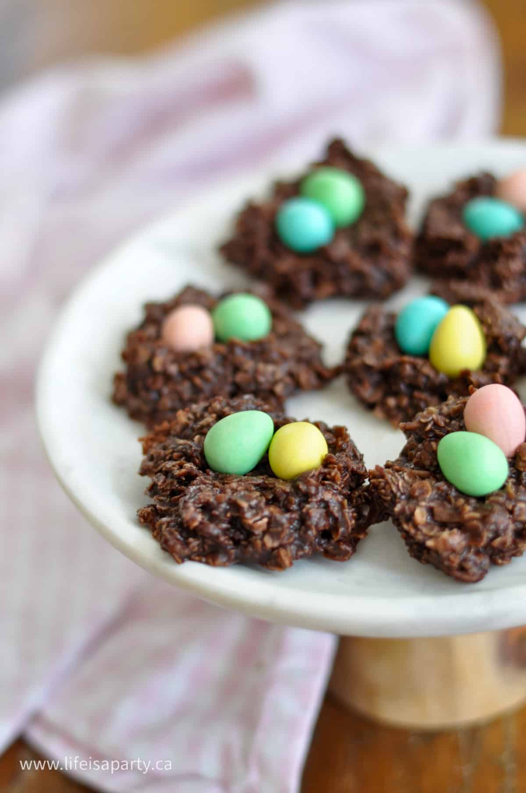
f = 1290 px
Please verify whether the lens is less than 41 in from the peach candy egg at (188, 328).
Yep.
Checking: how far is the blue candy egg at (419, 324) from my camera right now?
Looks like 16.3 in.
how far away is the candy egg at (472, 463) from the camera in this shot
The depth is 13.8 in.
How far does the yellow candy egg at (458, 342) lie from the point of view of this shot?
Looks like 15.8 in.
Tell me how far into the scene the chocolate nest cookie at (250, 497) sits, measured from the camera.
I'd estimate 14.0 in.
How far back from point (362, 623) is point (321, 407) along the optical axis?
3.4 in farther.
How far does point (94, 494) lie from the point of view of this shot?
14.7 in or so.
